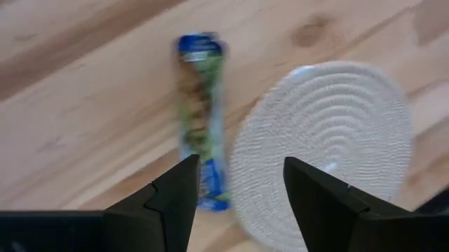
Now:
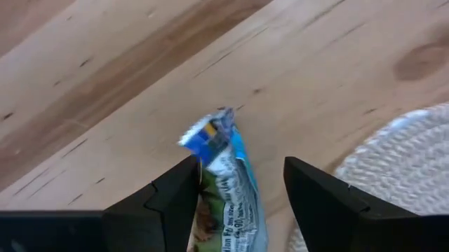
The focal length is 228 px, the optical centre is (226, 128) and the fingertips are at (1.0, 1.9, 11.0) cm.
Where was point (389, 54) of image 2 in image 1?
[288, 28]
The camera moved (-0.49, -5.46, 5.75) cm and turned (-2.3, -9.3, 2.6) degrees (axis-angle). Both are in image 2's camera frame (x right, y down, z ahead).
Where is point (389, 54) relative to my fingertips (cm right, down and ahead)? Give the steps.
Match in image 1: (288, 28)
Lens distortion: small
Without the rotation = (288, 28) rotated by (2.3, 9.3, -2.6) degrees = (326, 7)
Parallax in x = 326 − 389 = -63 px
Pixels from centre = 326 − 226 = 100 px
Depth = (focal length × move right − pixels from centre × move ahead) / parallax = (228 × (-0.49) − 100 × 5.75) / (-63) = (-111.72 − 575) / (-63) = -686.72 / (-63) = 10.9 cm
Right of the camera = (x − centre x) × depth / focal length = (389 − 226) × 10.9 / 228 = 7.8 cm
Down from the camera = (y − centre y) × depth / focal length = (54 − 128) × 10.9 / 228 = -3.5 cm
Offset = (right, down, depth) − fingertips = (7.8, -3.5, 10.9) − (1.0, 1.9, 11.0) = (6.8, -5.4, -0.1) cm
Between the fingers? no
